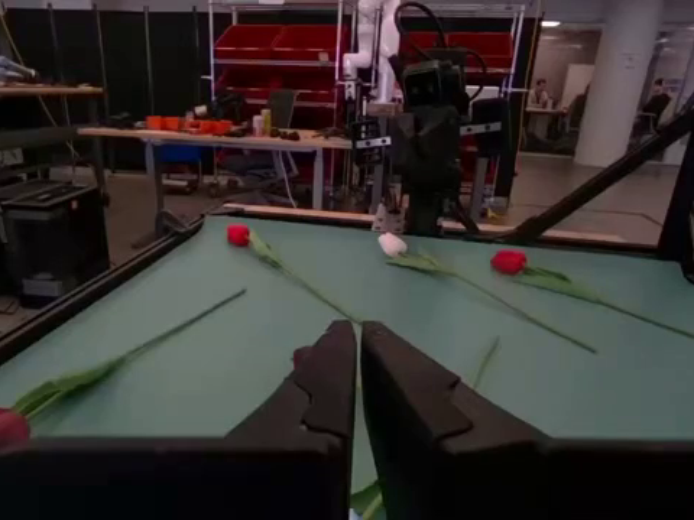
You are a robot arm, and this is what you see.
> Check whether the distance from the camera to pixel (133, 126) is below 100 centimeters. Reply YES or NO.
NO.
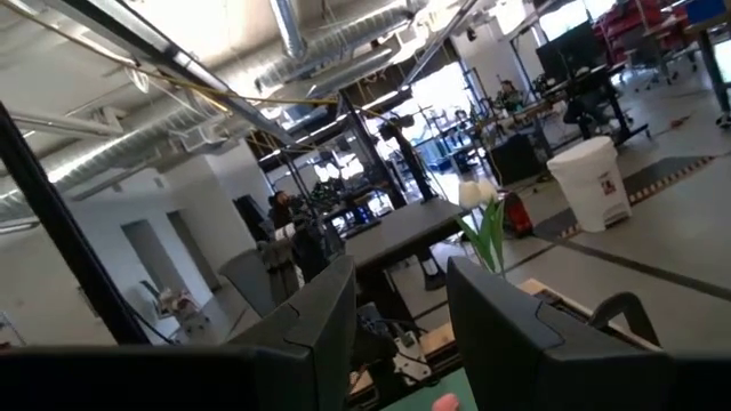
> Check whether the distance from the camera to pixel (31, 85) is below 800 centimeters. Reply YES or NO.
YES.
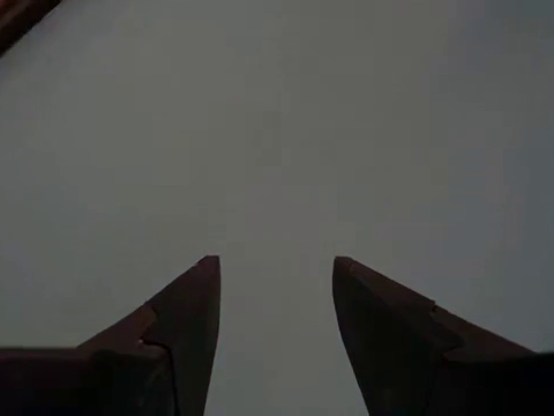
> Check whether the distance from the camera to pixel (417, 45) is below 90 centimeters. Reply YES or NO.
YES.
